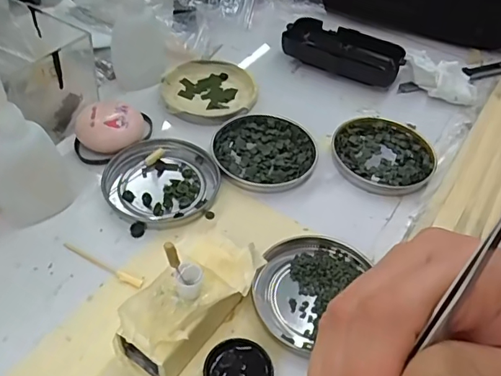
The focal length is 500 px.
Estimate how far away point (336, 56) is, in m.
0.455
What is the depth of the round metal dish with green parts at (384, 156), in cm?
38.8
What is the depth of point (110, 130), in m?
0.360
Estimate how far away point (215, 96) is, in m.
0.421
